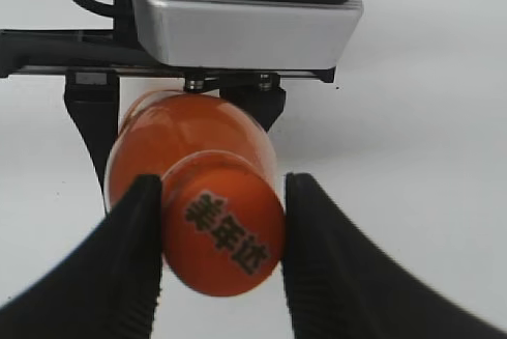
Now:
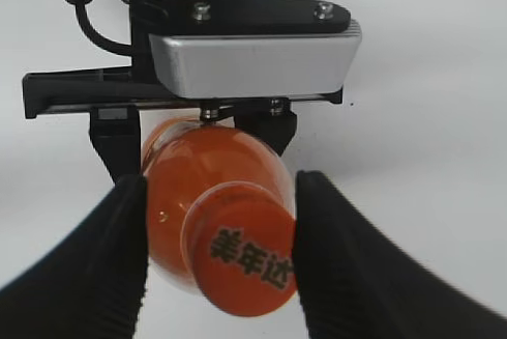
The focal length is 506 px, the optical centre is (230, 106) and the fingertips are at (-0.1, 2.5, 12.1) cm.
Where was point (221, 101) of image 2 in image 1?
[207, 71]
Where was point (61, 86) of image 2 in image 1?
[36, 45]
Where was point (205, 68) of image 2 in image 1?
[192, 33]
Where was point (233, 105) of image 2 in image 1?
[219, 76]
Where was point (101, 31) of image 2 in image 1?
out of view
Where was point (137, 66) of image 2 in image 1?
[118, 29]
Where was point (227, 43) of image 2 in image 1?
[217, 6]
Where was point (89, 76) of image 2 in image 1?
[67, 36]
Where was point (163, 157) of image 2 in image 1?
[140, 123]
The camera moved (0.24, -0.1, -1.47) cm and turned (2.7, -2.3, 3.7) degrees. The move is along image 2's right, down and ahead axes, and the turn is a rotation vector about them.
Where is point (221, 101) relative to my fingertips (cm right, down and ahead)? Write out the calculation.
In image 1: (207, 71)
Lens distortion: small
Corrected for the turn = (207, 71) rotated by (-2.7, 2.3, -3.7) degrees = (226, 96)
Disparity in x = 226 - 221 = 5 px, too small to triangulate
Depth: about 23.1 cm
Right of the camera = (x - centre x) * depth / focal length = (221 - 230) * 23.1 / 506 = -0.4 cm
Down from the camera = (y - centre y) * depth / focal length = (101 - 106) * 23.1 / 506 = -0.2 cm
Offset = (right, down, depth) - fingertips = (-0.4, -0.2, 23.1) - (-0.1, 2.5, 12.1) = (-0.3, -2.7, 11.0) cm
If I closed now, would that point be between the fingertips? no
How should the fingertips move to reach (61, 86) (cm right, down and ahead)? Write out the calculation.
In image 1: (36, 45)
Lens distortion: small
Corrected for the turn = (36, 45) rotated by (-2.7, 2.3, -3.7) degrees = (57, 82)
Disparity in x = 57 - 61 = -4 px, too small to triangulate
Depth: about 23.8 cm
Right of the camera = (x - centre x) * depth / focal length = (61 - 230) * 23.8 / 506 = -7.9 cm
Down from the camera = (y - centre y) * depth / focal length = (86 - 106) * 23.8 / 506 = -0.9 cm
Offset = (right, down, depth) - fingertips = (-7.9, -0.9, 23.8) - (-0.1, 2.5, 12.1) = (-7.8, -3.4, 11.7) cm
If I closed now, would that point be between the fingertips? no
